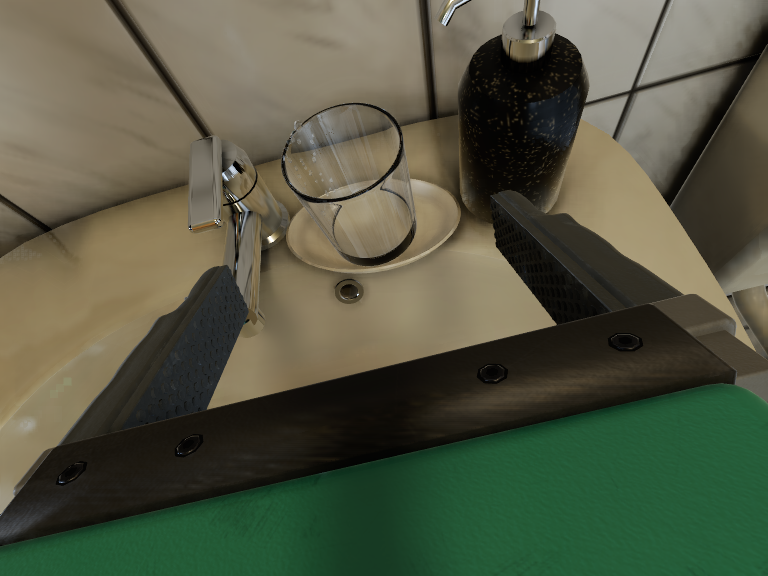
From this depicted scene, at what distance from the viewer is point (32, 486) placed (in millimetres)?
72

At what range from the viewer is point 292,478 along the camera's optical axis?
0.061 metres

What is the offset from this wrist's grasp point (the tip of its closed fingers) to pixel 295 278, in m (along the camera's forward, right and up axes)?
(0.189, -0.067, -0.005)

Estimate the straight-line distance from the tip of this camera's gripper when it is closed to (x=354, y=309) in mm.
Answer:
217

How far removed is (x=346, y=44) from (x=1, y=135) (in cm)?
28.0

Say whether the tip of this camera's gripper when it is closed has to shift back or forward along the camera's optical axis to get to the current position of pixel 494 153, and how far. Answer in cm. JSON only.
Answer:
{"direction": "forward", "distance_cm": 9.0}

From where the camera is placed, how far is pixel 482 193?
1.037 ft

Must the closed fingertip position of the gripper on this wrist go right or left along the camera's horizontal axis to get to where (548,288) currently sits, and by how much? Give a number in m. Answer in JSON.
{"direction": "right", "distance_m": 0.058}

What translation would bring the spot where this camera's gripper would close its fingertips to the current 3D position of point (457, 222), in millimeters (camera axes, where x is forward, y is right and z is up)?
(147, 64, 36)

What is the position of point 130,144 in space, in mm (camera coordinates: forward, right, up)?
(374, -217, 123)

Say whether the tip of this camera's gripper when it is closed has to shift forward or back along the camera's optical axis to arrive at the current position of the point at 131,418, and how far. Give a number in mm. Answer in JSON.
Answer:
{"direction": "back", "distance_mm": 81}

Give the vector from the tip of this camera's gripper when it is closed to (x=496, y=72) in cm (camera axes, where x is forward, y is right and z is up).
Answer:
(6.9, 7.4, 11.1)

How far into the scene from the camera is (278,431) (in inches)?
2.72

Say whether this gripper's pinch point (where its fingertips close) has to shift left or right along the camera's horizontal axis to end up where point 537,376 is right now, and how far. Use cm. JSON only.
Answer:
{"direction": "right", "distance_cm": 3.2}

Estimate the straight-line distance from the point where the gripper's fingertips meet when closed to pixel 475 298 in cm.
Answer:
20.1

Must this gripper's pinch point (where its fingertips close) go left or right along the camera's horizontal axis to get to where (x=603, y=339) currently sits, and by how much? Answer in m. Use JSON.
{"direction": "right", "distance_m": 0.043}

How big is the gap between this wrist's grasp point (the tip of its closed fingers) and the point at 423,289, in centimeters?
19.7

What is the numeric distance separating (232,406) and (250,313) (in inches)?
8.25

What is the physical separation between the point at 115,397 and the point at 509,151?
9.52 inches

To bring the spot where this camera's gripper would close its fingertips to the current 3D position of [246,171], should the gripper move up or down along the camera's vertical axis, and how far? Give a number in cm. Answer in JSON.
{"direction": "up", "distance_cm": 7.0}
